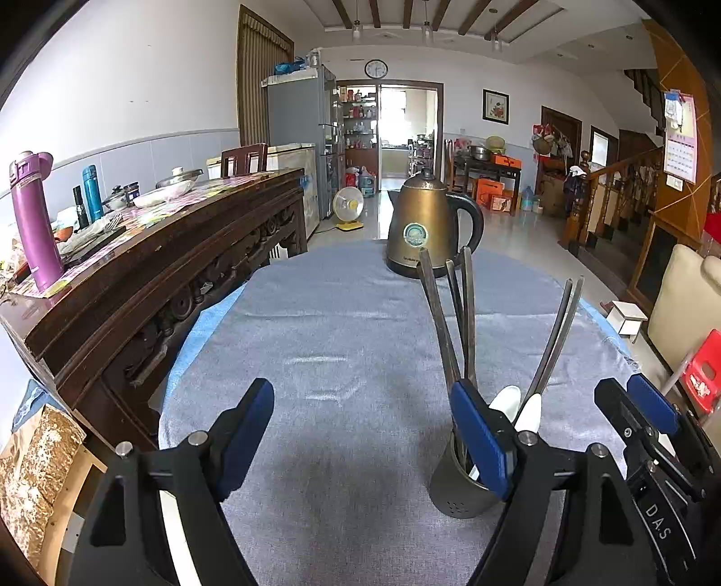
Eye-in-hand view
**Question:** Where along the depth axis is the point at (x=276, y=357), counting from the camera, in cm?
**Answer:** About 40.1 centimeters.

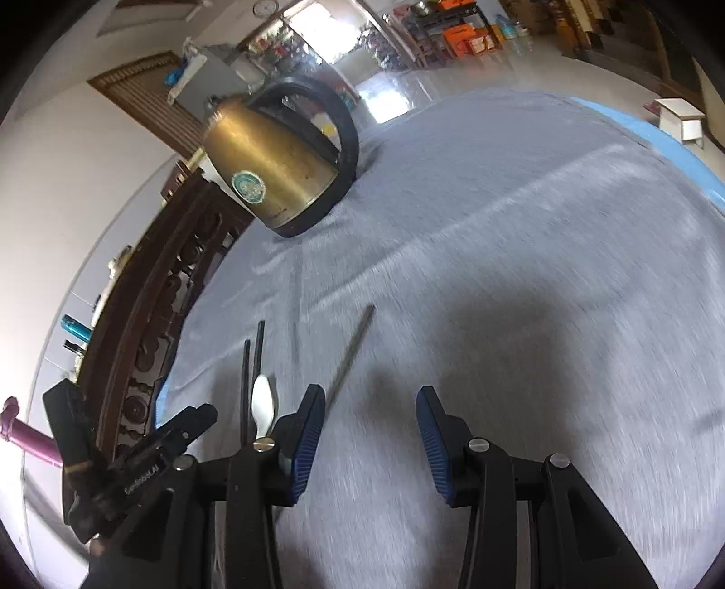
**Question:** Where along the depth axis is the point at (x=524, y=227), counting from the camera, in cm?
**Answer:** About 17.4 centimeters.

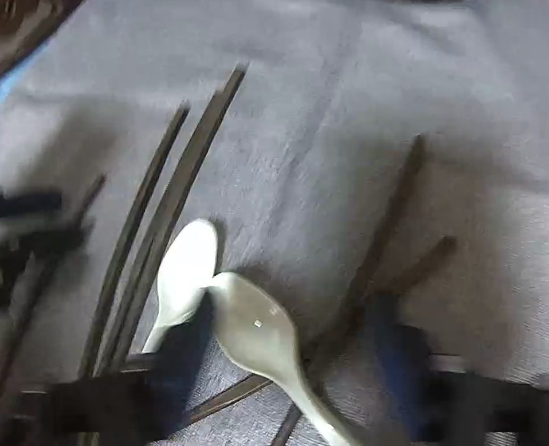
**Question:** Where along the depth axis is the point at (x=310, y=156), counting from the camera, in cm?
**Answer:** About 17.7 centimeters.

